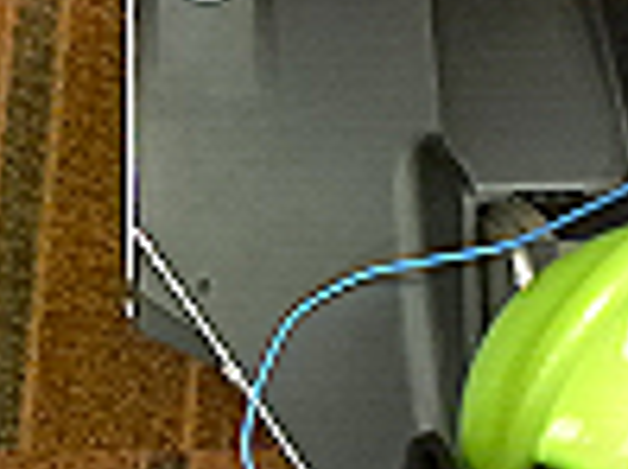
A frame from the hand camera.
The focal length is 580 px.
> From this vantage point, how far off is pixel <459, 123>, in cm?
46.6 cm
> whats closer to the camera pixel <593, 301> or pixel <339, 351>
Pixel <593, 301>
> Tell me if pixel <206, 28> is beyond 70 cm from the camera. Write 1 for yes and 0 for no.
0
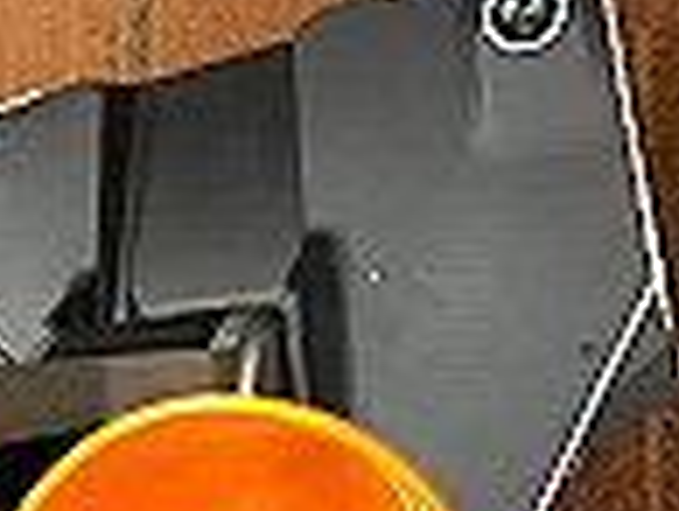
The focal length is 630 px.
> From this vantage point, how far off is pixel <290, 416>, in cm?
12.8 cm
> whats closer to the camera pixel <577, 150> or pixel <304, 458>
Pixel <304, 458>
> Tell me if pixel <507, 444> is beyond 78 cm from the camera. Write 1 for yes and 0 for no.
0
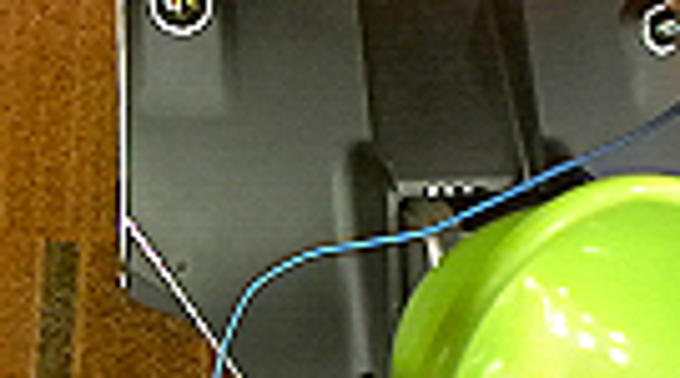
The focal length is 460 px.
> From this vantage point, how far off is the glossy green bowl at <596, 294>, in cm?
14.5 cm
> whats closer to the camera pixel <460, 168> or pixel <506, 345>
Pixel <506, 345>
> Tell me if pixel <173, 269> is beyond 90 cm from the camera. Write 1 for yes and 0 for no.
0
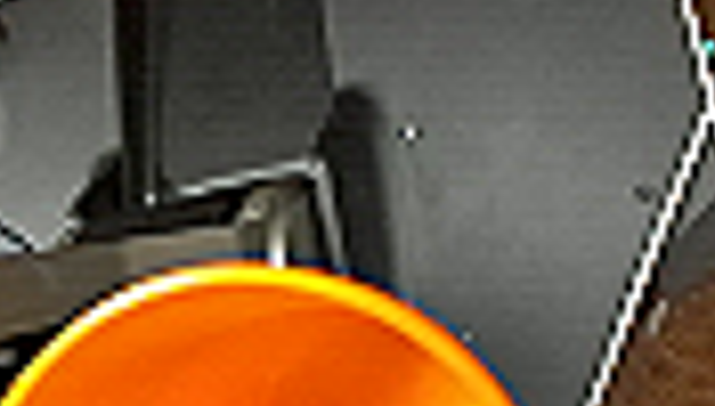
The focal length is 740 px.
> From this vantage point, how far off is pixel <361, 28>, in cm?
47.7 cm
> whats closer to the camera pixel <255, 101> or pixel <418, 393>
Pixel <418, 393>
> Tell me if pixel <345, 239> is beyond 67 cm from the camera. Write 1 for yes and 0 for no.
0
